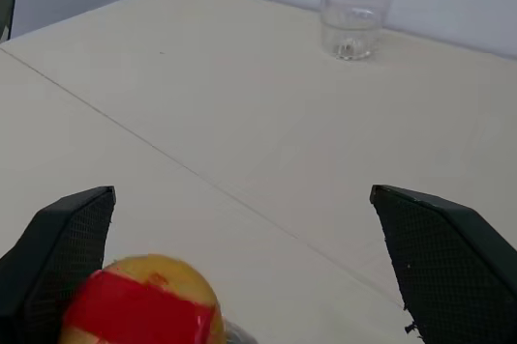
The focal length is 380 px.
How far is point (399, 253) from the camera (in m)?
0.09
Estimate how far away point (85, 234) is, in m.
0.08
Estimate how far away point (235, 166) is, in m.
0.35
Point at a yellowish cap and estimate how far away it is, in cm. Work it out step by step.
Position in the image: (141, 326)
Endpoints: (62, 323), (224, 323)
Size in the image = 224 - 62 = 162 px
Real size ≈ 2.9 cm
Depth = focal length * real size / size in the image = 380 * 2.9 / 162 = 6.8 cm
